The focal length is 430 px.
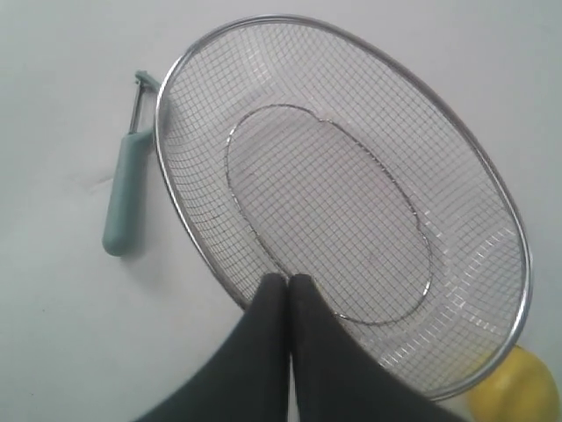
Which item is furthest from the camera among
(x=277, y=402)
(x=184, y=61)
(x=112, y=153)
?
(x=112, y=153)

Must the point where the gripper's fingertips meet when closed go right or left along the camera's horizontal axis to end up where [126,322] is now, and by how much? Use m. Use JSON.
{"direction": "left", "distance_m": 0.118}

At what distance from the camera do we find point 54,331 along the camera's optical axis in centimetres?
32.4

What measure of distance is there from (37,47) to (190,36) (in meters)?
0.14

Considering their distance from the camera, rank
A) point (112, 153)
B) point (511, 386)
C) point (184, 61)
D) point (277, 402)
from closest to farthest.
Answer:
point (277, 402)
point (511, 386)
point (184, 61)
point (112, 153)

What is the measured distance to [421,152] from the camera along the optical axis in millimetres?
377

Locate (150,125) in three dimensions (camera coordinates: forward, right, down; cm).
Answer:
(37.8, -11.3, -5.9)

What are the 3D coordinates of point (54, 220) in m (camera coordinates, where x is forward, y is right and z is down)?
(0.348, -0.179, 0.022)

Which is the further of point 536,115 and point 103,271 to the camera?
point 536,115

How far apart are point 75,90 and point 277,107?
0.18 m

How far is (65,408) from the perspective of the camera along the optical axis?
0.31 meters

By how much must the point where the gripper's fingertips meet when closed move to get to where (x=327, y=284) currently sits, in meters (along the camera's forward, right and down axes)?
(0.226, 0.037, 0.040)

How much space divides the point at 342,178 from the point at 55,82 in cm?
26.4

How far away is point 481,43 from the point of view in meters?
0.43

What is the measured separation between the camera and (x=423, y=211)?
14.60 inches

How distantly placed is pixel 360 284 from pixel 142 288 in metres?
0.17

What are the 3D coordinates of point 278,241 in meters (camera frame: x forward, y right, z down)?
(0.351, -0.001, 0.039)

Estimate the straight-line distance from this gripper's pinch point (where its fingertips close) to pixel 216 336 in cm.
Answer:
23.1

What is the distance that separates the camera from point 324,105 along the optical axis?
0.39 meters

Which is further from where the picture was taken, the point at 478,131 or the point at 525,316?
the point at 478,131

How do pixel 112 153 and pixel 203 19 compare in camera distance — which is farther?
pixel 203 19

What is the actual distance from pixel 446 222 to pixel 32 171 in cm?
34.4

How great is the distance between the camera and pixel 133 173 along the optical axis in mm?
346

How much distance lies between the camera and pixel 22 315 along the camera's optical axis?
32.5 centimetres

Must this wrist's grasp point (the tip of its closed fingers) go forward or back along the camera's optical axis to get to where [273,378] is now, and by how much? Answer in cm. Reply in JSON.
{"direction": "back", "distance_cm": 4.7}

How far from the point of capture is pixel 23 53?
0.39 meters

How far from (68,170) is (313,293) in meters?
0.32
